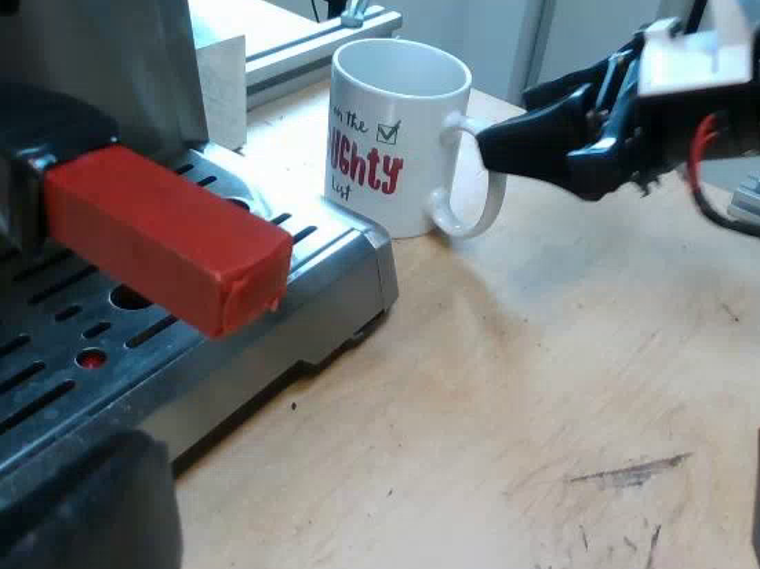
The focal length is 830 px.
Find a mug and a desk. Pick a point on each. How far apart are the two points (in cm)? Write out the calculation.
Mug: at (400, 137), depth ~ 46.5 cm
Desk: at (593, 364), depth ~ 44.7 cm
Difference in the image plane ~ 16.3 cm
Depth difference = 46.5 - 44.7 = 1.8 cm
Total distance = sqrt(difference in the image plane**2 + depth difference**2) = sqrt(16.3**2 + 1.8**2) = 16.4 cm
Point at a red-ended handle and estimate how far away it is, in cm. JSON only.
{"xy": [166, 233], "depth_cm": 15.3}
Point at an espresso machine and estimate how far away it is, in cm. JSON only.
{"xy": [83, 47], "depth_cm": 36.7}
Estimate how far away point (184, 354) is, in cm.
32.5
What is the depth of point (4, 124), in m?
0.165
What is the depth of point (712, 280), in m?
0.532
